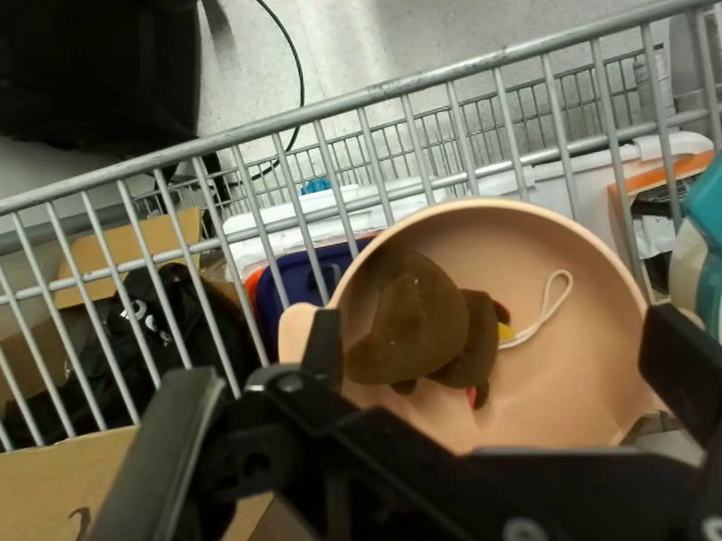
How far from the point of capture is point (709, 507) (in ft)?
0.230

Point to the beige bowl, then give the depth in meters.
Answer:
(577, 399), 0.219 meters

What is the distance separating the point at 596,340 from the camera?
20.8 cm

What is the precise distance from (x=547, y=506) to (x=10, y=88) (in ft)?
2.394

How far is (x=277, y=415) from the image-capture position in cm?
10.9

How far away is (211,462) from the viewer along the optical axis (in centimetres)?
10.7

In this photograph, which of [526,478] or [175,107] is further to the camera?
[175,107]

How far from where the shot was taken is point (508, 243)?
21.0 cm

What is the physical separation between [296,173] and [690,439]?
813mm

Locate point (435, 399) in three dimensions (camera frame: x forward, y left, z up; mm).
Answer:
(243, -33, -57)

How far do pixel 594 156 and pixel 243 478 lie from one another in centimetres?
58.5

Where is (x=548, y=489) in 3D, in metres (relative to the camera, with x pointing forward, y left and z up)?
(0.085, -0.029, -0.034)

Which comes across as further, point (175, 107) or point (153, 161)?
point (175, 107)

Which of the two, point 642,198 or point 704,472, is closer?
point 704,472

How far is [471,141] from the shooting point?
2.828 ft

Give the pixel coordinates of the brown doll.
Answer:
(411,324)

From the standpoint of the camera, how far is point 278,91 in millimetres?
958

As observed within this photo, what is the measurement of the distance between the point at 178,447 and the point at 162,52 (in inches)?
33.91

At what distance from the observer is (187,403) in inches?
4.21
